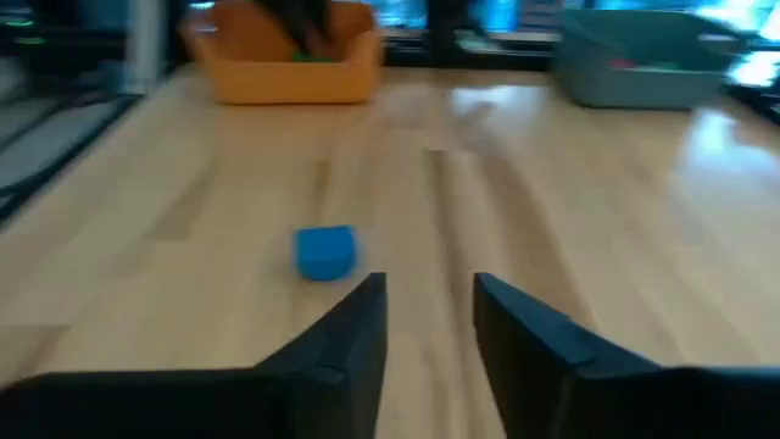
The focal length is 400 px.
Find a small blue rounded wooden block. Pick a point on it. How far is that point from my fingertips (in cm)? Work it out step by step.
Where the fingertips would meet: at (436, 288), depth ≈ 10.9 cm
Small blue rounded wooden block: at (326, 249), depth ≈ 25.0 cm
Ahead = object depth - fingertip depth = 25.0 - 10.9 = 14.1 cm
Right of the fingertips ≈ -5.5 cm
Down from the fingertips ≈ 0.0 cm
Distance = √(ahead² + right² + down²) = √(14.1² + (-5.5)² + 0.0²) = 15.1 cm
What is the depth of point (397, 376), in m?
0.211
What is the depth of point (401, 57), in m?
0.549
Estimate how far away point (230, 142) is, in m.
0.385
